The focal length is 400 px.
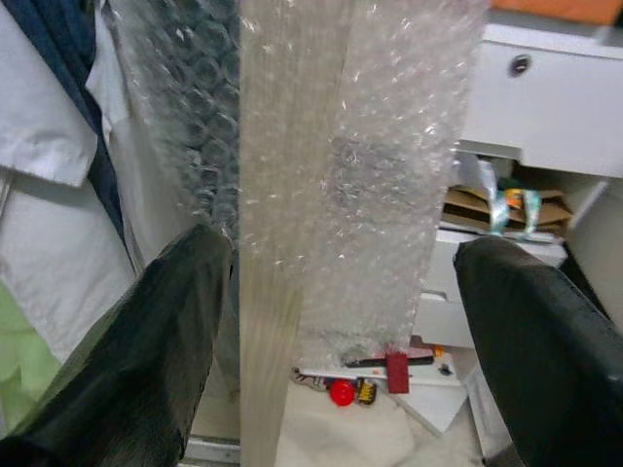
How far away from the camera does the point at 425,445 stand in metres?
0.816

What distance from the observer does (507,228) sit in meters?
0.571

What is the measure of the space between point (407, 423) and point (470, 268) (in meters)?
0.860

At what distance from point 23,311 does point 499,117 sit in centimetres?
56.6

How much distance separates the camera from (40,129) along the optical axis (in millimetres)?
326

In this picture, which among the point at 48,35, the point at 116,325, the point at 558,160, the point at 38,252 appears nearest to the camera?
the point at 116,325

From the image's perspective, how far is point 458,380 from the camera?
0.870m

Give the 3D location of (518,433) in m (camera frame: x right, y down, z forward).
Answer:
(0.039, 0.038, 0.075)

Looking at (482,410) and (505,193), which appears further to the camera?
(482,410)

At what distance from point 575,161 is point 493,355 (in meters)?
0.532

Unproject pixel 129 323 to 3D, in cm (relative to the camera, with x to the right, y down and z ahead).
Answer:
(-2.8, 1.4, 6.1)

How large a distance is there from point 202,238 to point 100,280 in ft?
1.362

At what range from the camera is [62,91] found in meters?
0.334

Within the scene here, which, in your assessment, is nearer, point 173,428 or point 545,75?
point 173,428

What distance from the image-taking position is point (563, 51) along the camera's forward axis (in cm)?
41.8

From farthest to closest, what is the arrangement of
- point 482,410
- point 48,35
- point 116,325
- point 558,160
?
point 482,410 → point 558,160 → point 48,35 → point 116,325

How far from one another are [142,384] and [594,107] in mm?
557

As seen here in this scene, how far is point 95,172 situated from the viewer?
1.325 ft

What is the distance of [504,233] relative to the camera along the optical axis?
57.1 cm

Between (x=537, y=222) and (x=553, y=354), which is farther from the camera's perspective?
(x=537, y=222)

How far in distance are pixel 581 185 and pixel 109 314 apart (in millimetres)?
648

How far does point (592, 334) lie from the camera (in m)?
0.060

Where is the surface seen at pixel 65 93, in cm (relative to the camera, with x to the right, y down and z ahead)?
(-20.8, -11.6, 33.7)
